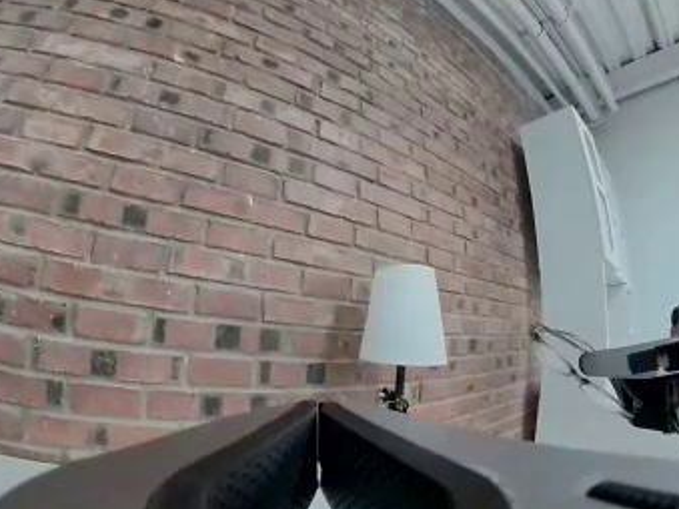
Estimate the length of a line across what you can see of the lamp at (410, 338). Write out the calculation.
Physical size ≈ 14.1 cm
Edge pixels: (363, 338), (443, 338)
Size in the image = 443 - 363 = 80 px
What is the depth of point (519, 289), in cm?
102.2
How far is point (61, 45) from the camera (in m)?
0.395
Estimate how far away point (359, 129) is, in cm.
71.4
